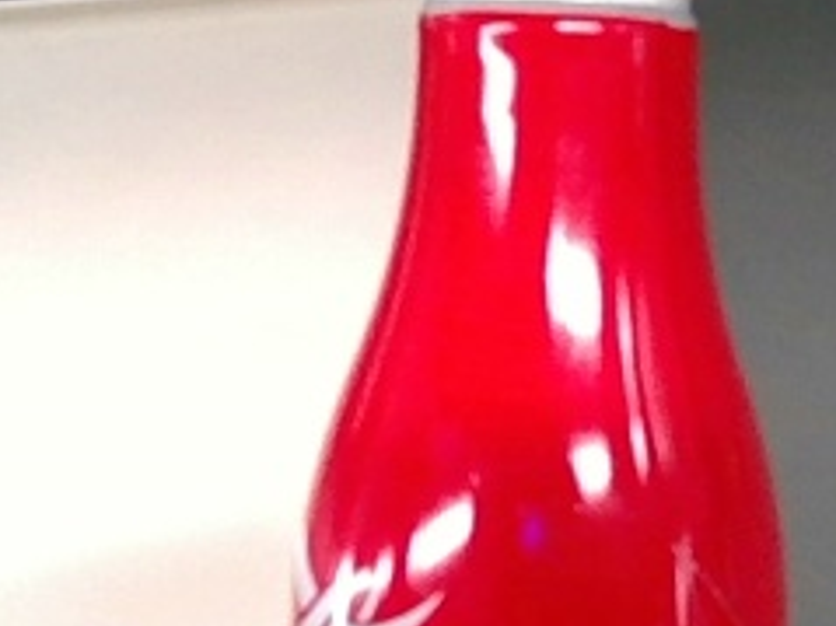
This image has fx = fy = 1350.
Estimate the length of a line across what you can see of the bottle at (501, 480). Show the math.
Actual span: about 4.3 cm
Edges: (320, 480), (767, 480)
Span in the image = 767 - 320 = 447 px
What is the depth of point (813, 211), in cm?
40.9
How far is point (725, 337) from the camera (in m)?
0.130
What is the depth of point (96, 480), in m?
0.444
